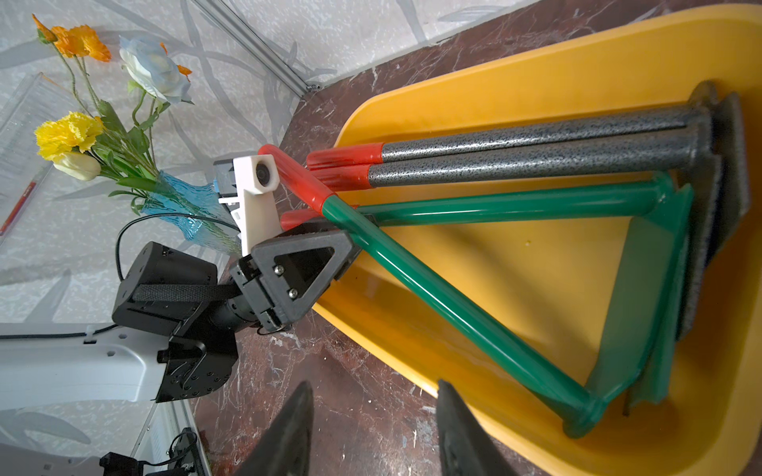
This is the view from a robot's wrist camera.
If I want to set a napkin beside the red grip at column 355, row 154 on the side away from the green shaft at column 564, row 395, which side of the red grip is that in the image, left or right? Left.
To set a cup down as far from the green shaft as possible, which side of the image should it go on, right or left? Left.
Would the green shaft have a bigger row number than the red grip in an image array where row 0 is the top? Yes.
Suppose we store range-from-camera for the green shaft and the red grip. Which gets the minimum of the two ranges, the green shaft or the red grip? The green shaft.
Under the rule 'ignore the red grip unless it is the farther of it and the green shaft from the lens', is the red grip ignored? No.
